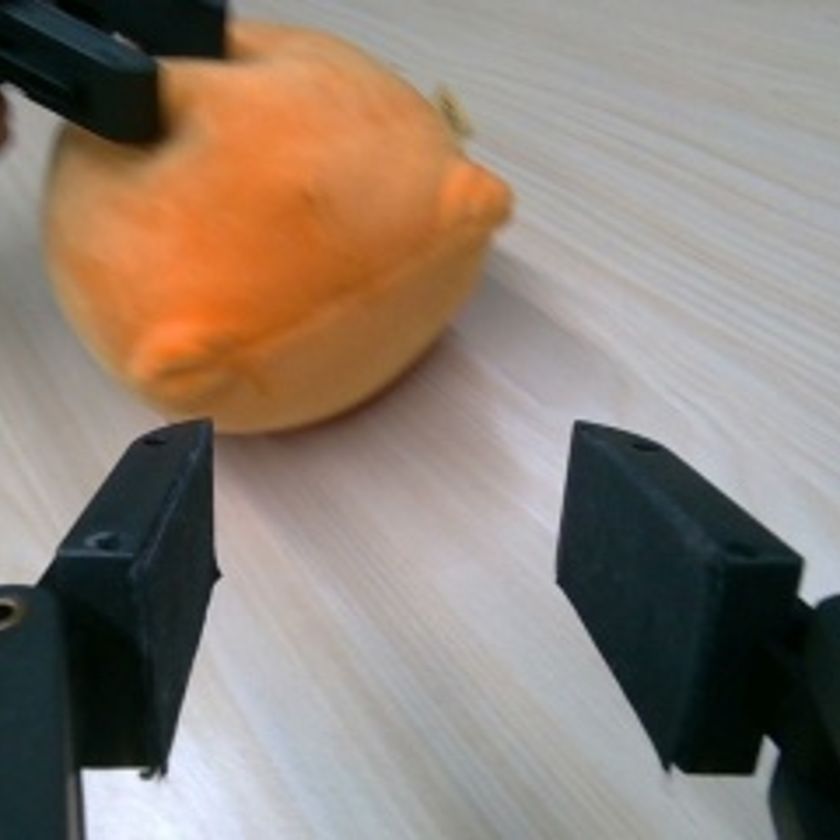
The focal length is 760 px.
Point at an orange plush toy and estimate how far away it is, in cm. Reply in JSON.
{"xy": [274, 229], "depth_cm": 18.1}
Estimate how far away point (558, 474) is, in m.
0.214
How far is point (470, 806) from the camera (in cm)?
16.3
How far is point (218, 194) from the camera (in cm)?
18.1
